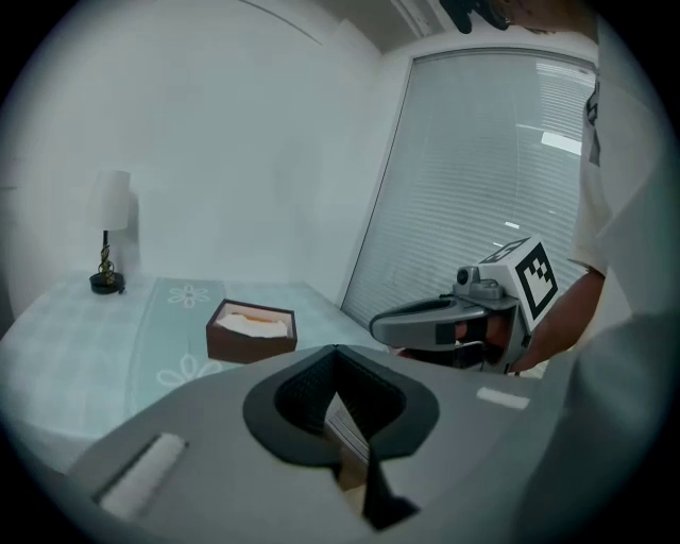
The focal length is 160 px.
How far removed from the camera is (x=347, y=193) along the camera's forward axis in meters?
0.803

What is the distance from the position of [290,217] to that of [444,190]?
2.292 feet

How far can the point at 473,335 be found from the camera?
0.382 feet

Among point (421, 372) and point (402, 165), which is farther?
point (402, 165)

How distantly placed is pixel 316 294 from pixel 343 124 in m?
1.008

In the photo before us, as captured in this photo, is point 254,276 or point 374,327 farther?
point 254,276

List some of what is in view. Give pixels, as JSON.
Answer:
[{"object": "window blinds", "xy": [479, 181]}]

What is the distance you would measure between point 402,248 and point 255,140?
2.513 ft

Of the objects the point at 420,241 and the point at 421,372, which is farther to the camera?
the point at 420,241

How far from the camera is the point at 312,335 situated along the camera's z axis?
0.515 meters

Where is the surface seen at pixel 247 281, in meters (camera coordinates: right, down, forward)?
(-0.452, 0.050, 0.720)

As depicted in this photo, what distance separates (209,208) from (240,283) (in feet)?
1.152

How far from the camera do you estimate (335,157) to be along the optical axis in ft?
2.652

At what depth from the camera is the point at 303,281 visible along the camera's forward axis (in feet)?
3.145

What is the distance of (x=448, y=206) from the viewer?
1.631ft

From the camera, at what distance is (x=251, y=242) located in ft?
2.232

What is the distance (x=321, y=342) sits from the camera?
49.1cm

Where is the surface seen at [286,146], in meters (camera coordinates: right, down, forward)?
(-0.248, -0.582, 0.616)
